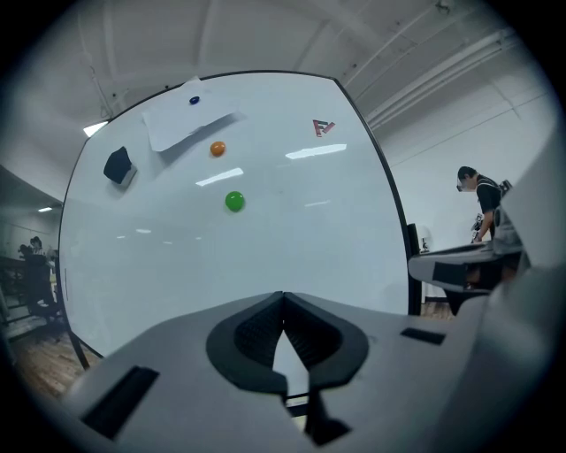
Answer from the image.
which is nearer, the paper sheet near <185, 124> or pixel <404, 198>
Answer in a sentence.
The paper sheet near <185, 124> sits closer.
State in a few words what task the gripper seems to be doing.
Approaching a whiteboard, perhaps to move items on it
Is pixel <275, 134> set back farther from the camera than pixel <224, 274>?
yes
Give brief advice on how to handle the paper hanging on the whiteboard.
Grip gently to avoid tearing it
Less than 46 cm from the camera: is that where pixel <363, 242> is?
yes
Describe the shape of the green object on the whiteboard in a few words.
Round, like a ball
